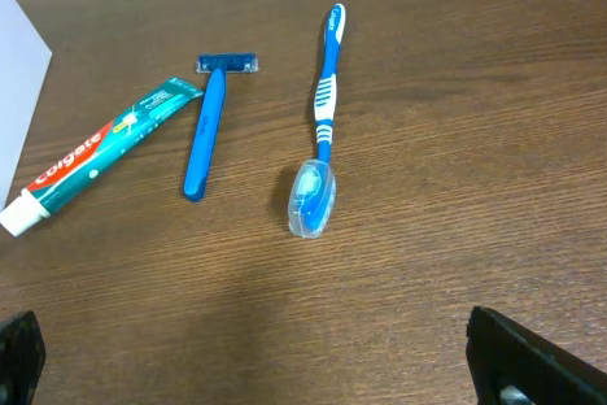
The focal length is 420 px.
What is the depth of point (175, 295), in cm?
21.3
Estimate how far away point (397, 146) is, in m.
0.24
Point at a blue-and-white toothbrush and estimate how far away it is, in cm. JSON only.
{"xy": [309, 203], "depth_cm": 20.7}
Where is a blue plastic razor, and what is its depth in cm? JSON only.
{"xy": [226, 64], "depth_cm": 29.4}
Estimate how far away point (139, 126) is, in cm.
26.6
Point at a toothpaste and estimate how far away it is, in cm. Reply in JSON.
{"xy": [70, 175], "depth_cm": 24.7}
